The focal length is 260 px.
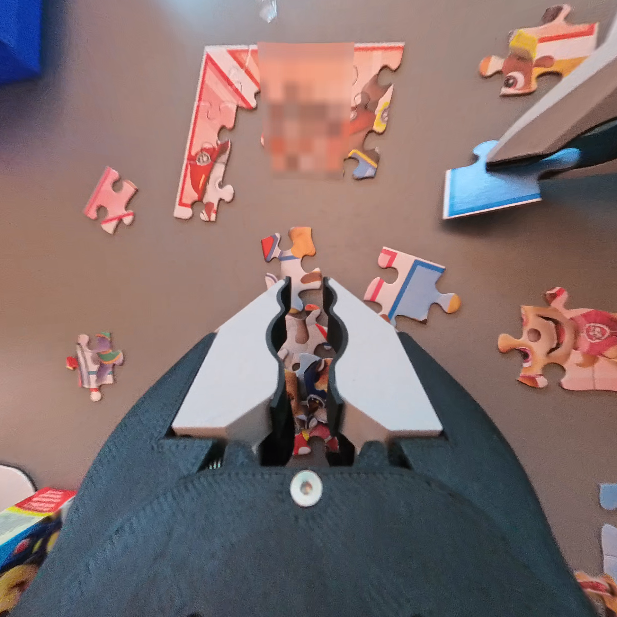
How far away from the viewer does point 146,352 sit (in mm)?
187

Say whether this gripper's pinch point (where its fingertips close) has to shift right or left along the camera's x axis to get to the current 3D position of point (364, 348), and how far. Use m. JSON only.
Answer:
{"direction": "right", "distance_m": 0.019}

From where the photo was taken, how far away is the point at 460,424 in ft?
0.211

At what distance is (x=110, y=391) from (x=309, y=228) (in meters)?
0.189

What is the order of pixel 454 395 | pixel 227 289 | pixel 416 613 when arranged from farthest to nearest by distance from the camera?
1. pixel 227 289
2. pixel 454 395
3. pixel 416 613

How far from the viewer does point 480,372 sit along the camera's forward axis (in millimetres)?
139

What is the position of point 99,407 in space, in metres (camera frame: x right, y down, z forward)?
(-0.158, 0.075, 0.196)

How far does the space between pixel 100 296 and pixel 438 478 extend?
0.781ft

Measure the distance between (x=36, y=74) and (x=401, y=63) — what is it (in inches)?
11.24

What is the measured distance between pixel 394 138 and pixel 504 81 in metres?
0.060

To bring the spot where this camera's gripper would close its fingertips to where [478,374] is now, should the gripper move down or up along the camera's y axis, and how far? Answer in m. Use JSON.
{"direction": "down", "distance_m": 0.051}

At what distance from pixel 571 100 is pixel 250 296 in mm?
167

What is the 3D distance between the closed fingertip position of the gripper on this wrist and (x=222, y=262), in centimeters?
6.5

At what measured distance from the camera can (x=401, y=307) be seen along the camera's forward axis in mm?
148

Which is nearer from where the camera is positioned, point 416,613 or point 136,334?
point 416,613

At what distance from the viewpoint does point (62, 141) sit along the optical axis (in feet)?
0.680

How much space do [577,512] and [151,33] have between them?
39.6cm

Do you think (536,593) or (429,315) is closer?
(536,593)

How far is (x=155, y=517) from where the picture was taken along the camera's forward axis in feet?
0.149

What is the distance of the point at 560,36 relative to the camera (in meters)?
0.132

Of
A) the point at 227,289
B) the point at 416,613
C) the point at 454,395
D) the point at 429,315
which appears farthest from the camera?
the point at 227,289

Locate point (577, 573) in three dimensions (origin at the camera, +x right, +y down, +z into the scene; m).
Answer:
(0.133, 0.131, 0.128)

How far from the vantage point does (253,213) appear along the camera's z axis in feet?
0.561

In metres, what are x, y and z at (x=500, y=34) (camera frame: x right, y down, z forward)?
(0.103, -0.147, 0.139)

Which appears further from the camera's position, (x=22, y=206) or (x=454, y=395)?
(x=22, y=206)

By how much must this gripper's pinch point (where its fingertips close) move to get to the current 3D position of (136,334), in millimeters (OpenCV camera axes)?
(-126, 35, 38)

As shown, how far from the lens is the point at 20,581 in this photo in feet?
0.518
